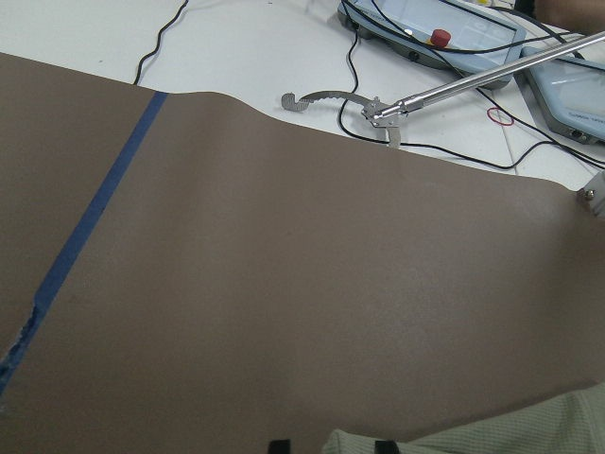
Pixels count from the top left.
1. distance from camera to the surface at (324, 421)? Give it in cm. Leave out the unit.
21.9
2. The surface at (325, 288) — depth? Give it in cm. Leave out the unit.
27.0
3. How far into the scene is the surface at (556, 370), counting from the camera? Give it in cm. Leave out the unit.
26.6
4. distance camera the surface at (166, 188)
Give it in cm. Leave out the unit.
29.2
